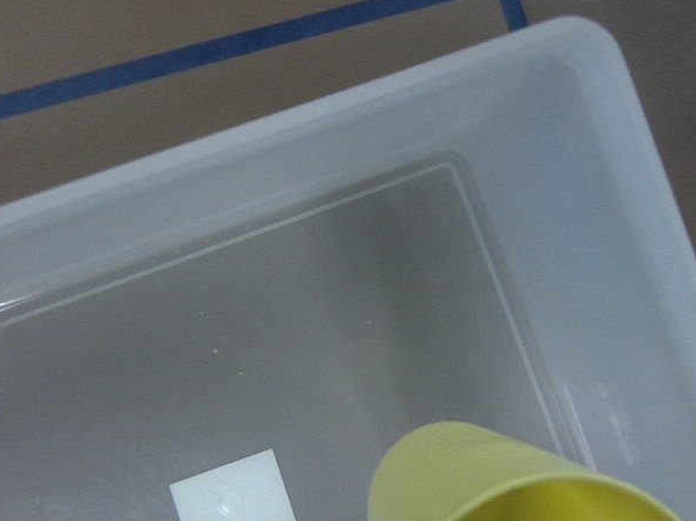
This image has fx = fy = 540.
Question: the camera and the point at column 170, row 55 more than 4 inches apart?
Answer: Yes.

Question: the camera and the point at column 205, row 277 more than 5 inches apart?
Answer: Yes.

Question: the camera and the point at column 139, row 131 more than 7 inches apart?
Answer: Yes.

